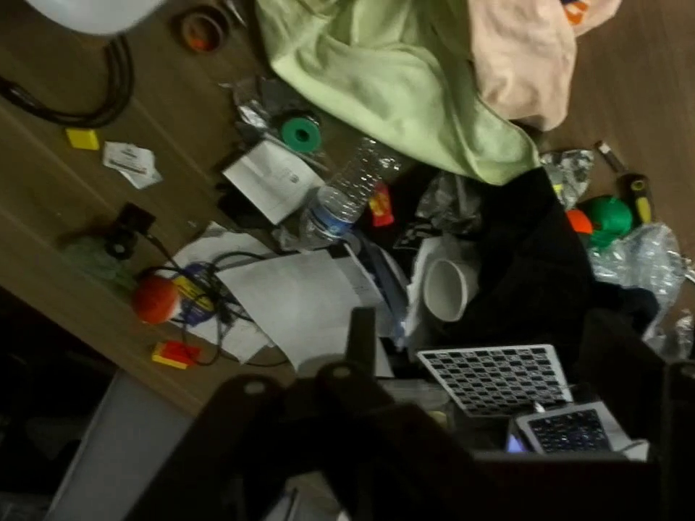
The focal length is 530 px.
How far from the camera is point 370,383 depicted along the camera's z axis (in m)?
0.12

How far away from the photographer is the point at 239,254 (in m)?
0.87

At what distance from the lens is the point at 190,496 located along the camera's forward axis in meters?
0.09

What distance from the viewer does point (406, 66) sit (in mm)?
599

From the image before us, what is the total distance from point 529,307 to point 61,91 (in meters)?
0.67

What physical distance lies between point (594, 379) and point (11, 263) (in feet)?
3.33

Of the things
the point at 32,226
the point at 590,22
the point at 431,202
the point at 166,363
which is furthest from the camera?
the point at 166,363

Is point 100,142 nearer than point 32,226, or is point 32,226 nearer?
point 100,142

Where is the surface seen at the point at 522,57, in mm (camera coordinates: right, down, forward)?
(185, -215, 551)

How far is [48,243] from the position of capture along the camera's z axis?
2.945ft

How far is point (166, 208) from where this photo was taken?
32.29 inches

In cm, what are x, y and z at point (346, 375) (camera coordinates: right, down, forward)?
(0.0, 2.6, 12.0)

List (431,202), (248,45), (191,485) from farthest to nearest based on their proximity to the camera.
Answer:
(431,202)
(248,45)
(191,485)

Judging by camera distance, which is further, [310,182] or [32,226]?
[32,226]

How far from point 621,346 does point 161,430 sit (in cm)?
133.0

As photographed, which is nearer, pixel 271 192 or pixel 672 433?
pixel 672 433

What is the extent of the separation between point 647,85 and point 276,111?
450 mm

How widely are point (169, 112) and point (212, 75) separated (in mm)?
86

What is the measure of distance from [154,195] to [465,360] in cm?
51.4

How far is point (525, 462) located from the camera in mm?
92

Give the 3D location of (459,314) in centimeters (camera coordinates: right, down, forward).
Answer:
(15.9, 7.7, 74.5)

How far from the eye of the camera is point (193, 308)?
96.9cm

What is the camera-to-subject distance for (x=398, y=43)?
0.59m
